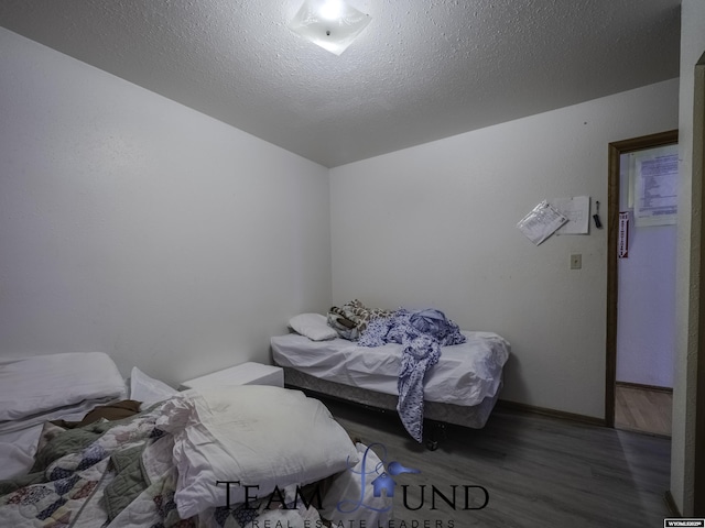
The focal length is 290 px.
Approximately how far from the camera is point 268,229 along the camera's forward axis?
2746mm

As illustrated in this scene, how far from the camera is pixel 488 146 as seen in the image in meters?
2.54

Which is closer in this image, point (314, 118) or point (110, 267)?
point (110, 267)

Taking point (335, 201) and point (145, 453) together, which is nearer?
point (145, 453)

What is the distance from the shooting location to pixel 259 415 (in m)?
0.84

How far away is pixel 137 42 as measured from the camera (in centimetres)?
153

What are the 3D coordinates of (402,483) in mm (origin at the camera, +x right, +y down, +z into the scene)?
(277, 1215, 1604)

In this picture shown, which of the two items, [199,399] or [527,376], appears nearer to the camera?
[199,399]

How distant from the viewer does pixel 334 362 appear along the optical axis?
2289 mm

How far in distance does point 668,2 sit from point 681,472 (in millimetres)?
2103

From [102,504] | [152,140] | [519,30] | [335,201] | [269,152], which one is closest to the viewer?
[102,504]

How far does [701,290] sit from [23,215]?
3075 mm

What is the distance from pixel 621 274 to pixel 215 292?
3893 mm

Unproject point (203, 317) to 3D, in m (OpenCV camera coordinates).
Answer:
(-1.14, 0.41, 2.21)

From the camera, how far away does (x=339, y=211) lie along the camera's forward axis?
343 centimetres

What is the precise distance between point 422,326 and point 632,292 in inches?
92.2

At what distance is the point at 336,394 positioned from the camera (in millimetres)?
2350

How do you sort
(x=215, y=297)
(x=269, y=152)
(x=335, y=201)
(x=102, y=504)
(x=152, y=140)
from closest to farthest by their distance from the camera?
(x=102, y=504) < (x=152, y=140) < (x=215, y=297) < (x=269, y=152) < (x=335, y=201)

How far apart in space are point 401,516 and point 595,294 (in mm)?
2014

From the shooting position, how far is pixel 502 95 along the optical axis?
6.73ft

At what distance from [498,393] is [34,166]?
3.30 m

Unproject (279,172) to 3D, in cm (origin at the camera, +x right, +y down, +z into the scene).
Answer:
(-72, -91, 287)

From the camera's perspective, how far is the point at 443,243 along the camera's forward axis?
2764mm
